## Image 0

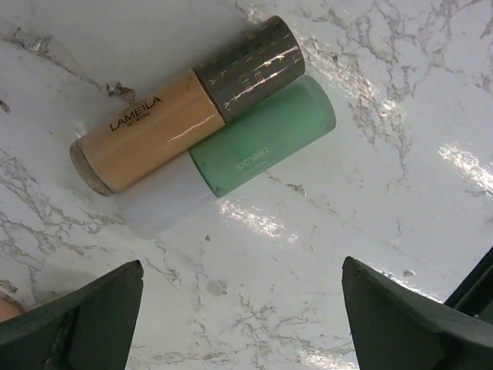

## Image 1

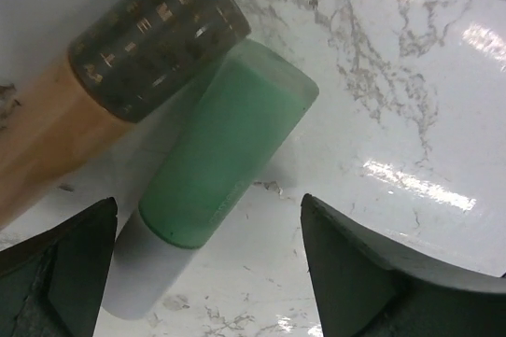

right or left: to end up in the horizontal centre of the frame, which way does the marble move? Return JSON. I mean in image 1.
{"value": "left"}
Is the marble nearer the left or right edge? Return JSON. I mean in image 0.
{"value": "right"}
